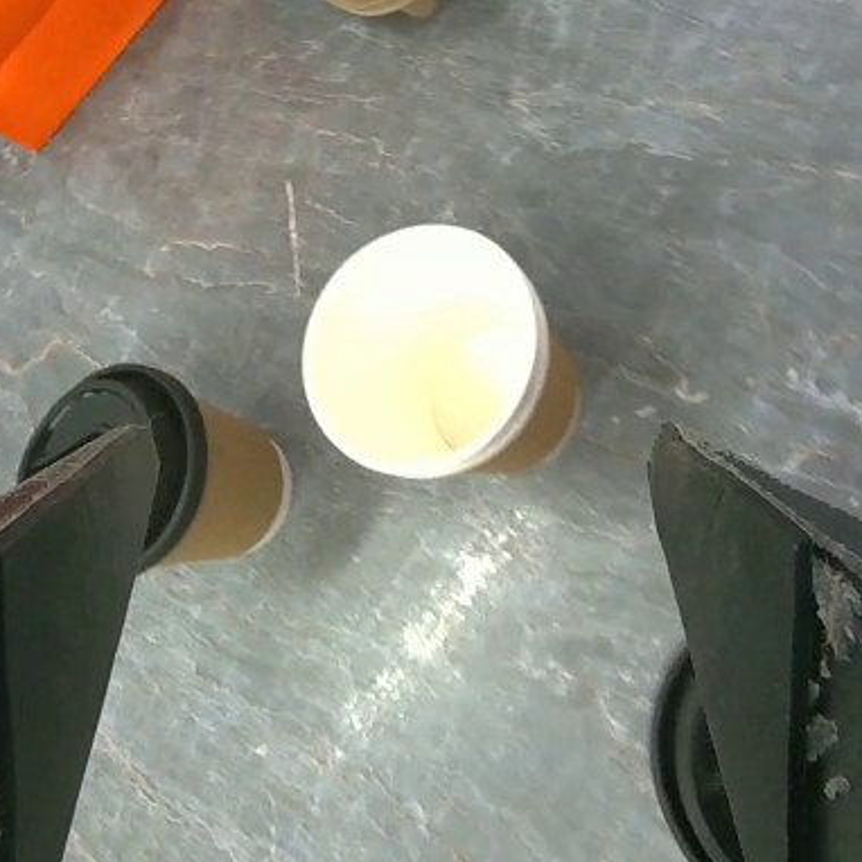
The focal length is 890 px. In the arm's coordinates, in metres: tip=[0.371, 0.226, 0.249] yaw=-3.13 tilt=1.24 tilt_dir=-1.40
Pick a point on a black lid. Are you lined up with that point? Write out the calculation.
Black lid: pixel (129, 393)
Going straight down, the gripper lands at: (651, 558)
Gap right in the image ≈ -0.182 m
Gap up in the image ≈ 0.063 m
Image right, in the arm's axes = (cos(yaw), sin(yaw)) = (cos(-3.13), sin(-3.13)) = (-1.000, -0.012)
Image up, in the arm's axes = (-sin(yaw), cos(yaw)) = (0.012, -1.000)
Move = gap right × image right + gap up × image up = -0.182 × (-1.000, -0.012) + 0.063 × (0.012, -1.000) = (0.183, -0.061) m
Goal = tip + move = (0.371, 0.226) + (0.183, -0.061) = (0.554, 0.165) m
Length of the move = √(0.183² + (-0.061)²) = 0.193 m
Lined up (within 0.02 m)? 0.193 ≥ 0.02, so no
